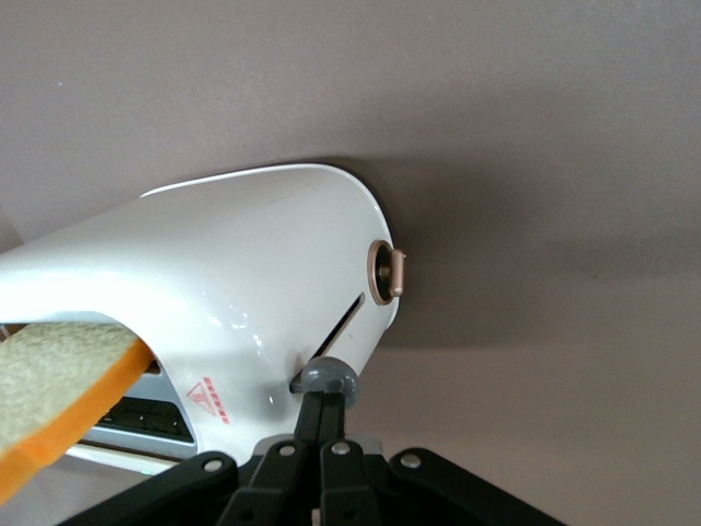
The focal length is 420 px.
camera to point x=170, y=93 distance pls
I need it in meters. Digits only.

0.304

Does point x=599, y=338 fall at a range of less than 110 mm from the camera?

No

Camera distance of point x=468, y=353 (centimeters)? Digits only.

30.5

